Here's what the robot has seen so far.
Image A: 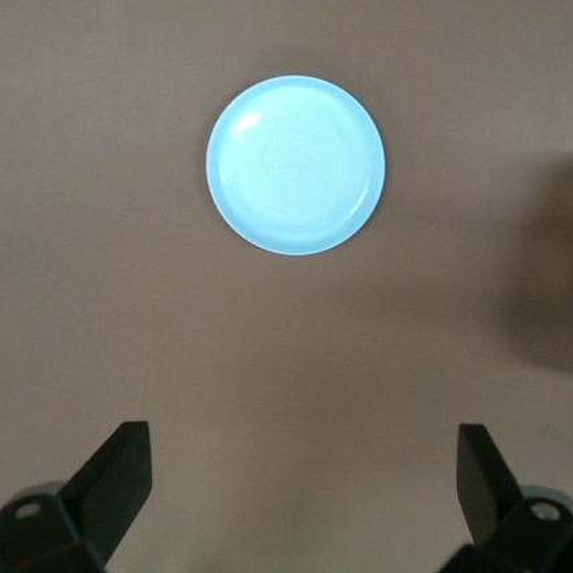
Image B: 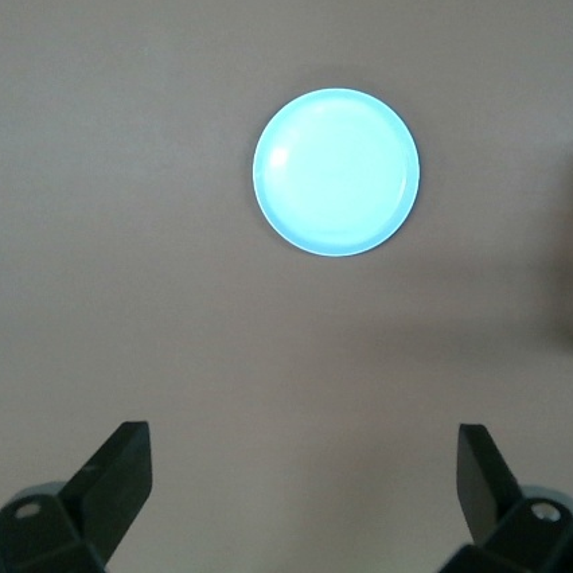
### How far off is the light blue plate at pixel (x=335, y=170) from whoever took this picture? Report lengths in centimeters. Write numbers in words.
fifty-nine centimetres

